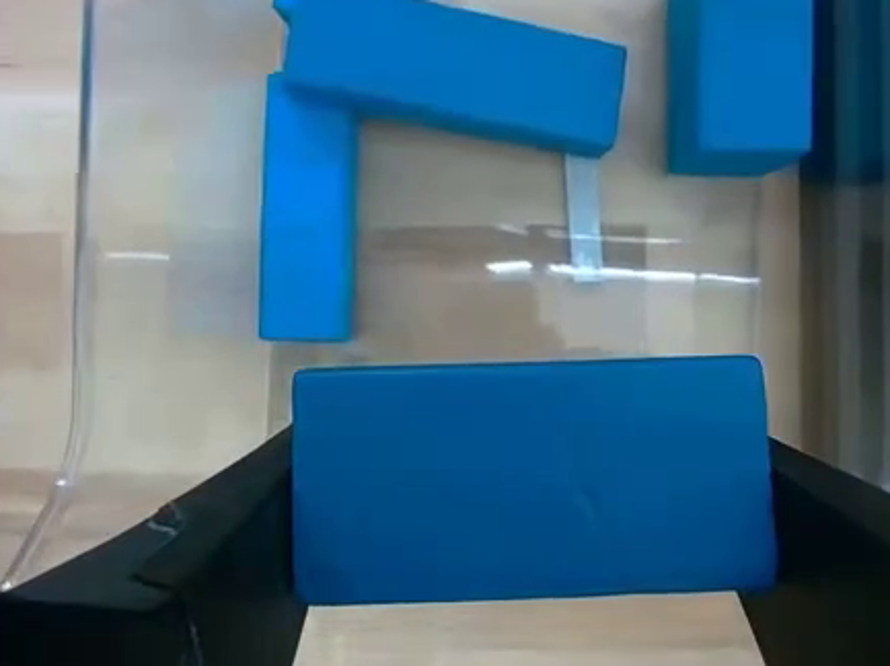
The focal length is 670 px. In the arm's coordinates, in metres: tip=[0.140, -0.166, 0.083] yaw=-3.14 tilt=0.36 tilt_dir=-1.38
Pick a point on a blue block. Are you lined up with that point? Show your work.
Blue block: at (535, 479)
Spot straight below the gripper: (531, 453)
Offset right in the image ~ 0.000 m
Offset up in the image ~ 0.002 m
Image right, in the arm's axes = (cos(yaw), sin(yaw)) = (cos(-3.14), sin(-3.14)) = (-1.000, -0.002)
Image up, in the arm's axes = (-sin(yaw), cos(yaw)) = (0.002, -1.000)
Move = offset right * image right + offset up * image up = 0.000 * (-1.000, -0.002) + 0.002 * (0.002, -1.000) = (0.000, -0.002) m
Goal = tip + move = (0.140, -0.166) + (0.000, -0.002) = (0.140, -0.168) m
Distance to move = sqrt(0.000**2 + (-0.002)**2) = 0.002 m
Lined up (within 0.02 m)? 0.002 < 0.02, so yes
